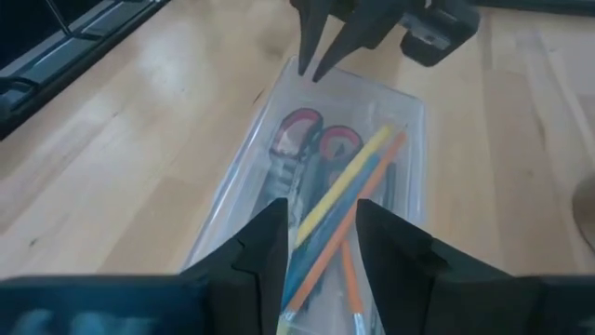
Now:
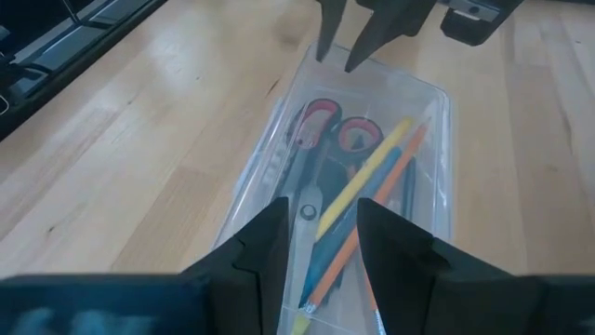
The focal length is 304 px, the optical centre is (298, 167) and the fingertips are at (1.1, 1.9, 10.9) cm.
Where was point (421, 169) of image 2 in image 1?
[400, 175]
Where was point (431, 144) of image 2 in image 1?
[408, 151]
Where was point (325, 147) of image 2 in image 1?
[306, 155]
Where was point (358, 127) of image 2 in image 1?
[339, 135]
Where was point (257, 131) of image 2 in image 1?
[240, 141]
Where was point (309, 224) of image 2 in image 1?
[290, 231]
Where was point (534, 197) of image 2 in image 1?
[509, 201]
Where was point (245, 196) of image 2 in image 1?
[221, 207]
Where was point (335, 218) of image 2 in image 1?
[314, 225]
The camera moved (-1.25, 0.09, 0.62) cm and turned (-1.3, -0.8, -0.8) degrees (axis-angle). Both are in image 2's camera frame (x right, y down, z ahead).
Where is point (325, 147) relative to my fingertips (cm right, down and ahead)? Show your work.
Same point in image 1: (306, 155)
Lens distortion: small
Without the rotation = (306, 155) rotated by (1.3, 0.8, 0.8) degrees = (310, 148)
Parallax in x = 310 - 325 = -15 px
Pixels from centre = 310 - 298 = 12 px
Depth = (focal length × move right - pixels from centre × move ahead) / parallax = (304 × (-1.25) - 12 × 0.62) / (-15) = (-380 - 7.44) / (-15) = -387.44 / (-15) = 25.8 cm
Right of the camera = (x - centre x) × depth / focal length = (325 - 298) × 25.8 / 304 = 2.3 cm
Down from the camera = (y - centre y) × depth / focal length = (147 - 167) × 25.8 / 304 = -1.7 cm
From the fingertips = (right, down, depth) - fingertips = (2.3, -1.7, 25.8) - (1.1, 1.9, 10.9) = (1.2, -3.6, 14.9) cm
If I closed now, would that point be between the fingertips? no
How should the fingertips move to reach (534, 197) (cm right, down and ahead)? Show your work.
Same point in image 1: (509, 201)
Lens distortion: small
Without the rotation = (509, 201) rotated by (1.3, 0.8, 0.8) degrees = (514, 197)
Parallax in x = 514 - 534 = -20 px
Pixels from centre = 514 - 298 = 216 px
Depth = (focal length × move right - pixels from centre × move ahead) / parallax = (304 × (-1.25) - 216 × 0.62) / (-20) = (-380 - 133.92) / (-20) = -513.92 / (-20) = 25.7 cm
Right of the camera ≈ 20.2 cm
Down from the camera ≈ 2.6 cm
From the fingertips = (right, down, depth) - fingertips = (20.2, 2.6, 25.7) - (1.1, 1.9, 10.9) = (19.1, 0.7, 14.8) cm
If I closed now, would that point be between the fingertips? no
